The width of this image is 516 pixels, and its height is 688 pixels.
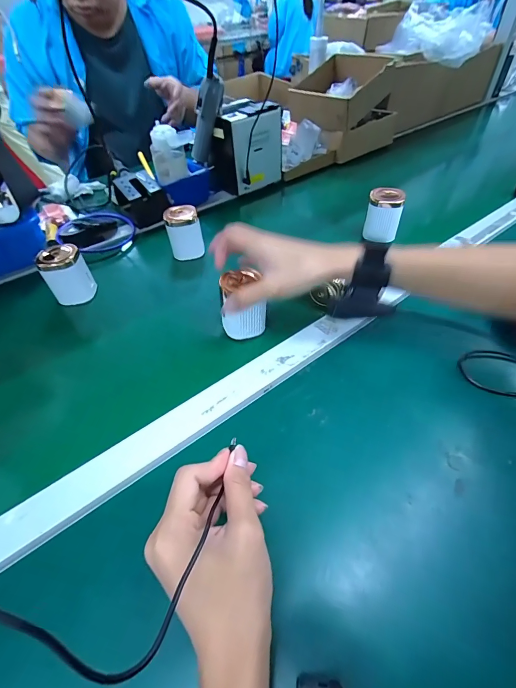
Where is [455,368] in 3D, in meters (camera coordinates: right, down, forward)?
(0.229, 0.028, 0.379)

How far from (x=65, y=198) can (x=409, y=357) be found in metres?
0.78

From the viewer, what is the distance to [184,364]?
53.9 centimetres

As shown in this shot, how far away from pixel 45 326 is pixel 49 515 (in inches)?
11.83

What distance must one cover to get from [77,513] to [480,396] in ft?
1.38

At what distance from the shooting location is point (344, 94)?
724 mm

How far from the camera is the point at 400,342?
397mm

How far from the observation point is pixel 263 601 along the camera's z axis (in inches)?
7.47

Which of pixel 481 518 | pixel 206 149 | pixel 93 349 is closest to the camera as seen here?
pixel 481 518

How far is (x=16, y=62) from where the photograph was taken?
2.668ft

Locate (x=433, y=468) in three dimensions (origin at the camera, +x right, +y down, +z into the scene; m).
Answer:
(0.175, 0.124, 0.327)

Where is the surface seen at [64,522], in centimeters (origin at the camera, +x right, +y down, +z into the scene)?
(-17.0, 15.7, 28.8)

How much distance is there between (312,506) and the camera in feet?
1.05

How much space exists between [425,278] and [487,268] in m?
0.06

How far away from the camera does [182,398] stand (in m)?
0.53

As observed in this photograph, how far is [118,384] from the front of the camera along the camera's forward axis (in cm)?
51.8

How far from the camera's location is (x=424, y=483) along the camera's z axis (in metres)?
0.33

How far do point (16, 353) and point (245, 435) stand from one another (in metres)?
0.38

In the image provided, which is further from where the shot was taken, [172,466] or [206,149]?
[206,149]

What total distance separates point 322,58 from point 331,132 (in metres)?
0.28

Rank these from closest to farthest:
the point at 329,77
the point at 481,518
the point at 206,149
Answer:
1. the point at 481,518
2. the point at 206,149
3. the point at 329,77

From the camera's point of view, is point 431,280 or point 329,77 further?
point 329,77

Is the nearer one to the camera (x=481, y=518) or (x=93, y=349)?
(x=481, y=518)
